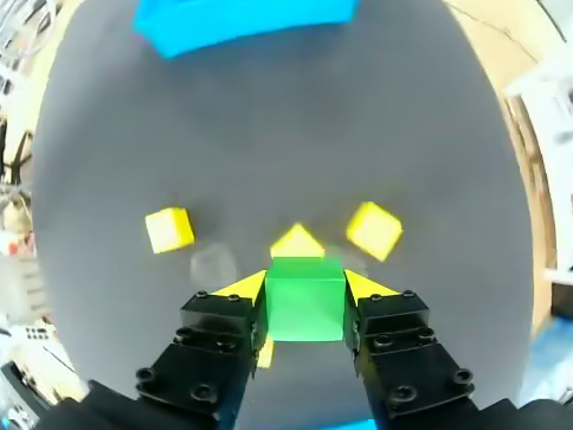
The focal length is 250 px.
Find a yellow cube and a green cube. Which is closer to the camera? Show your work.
Yellow cube: at (373, 230), depth ≈ 17.6 cm
Green cube: at (304, 287), depth ≈ 11.0 cm
Comparison: 11.0 < 17.6
Closer to the camera: green cube
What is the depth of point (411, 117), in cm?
21.8
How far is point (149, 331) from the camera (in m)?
0.19
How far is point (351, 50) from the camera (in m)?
0.23
